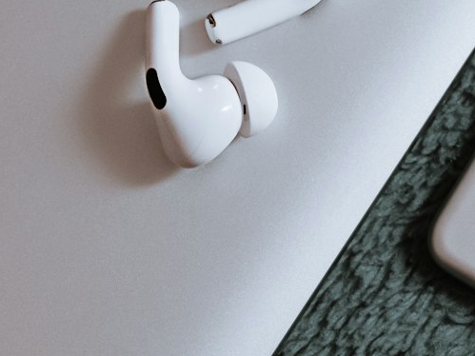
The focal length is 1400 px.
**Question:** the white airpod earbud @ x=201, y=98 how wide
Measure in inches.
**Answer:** 0.8 in.

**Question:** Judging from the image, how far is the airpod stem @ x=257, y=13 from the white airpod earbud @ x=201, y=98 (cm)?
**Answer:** 2.0 cm.

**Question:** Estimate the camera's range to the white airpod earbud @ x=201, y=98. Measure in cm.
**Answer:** 24.7 cm.

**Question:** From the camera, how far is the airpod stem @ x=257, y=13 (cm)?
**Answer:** 25.2 cm.

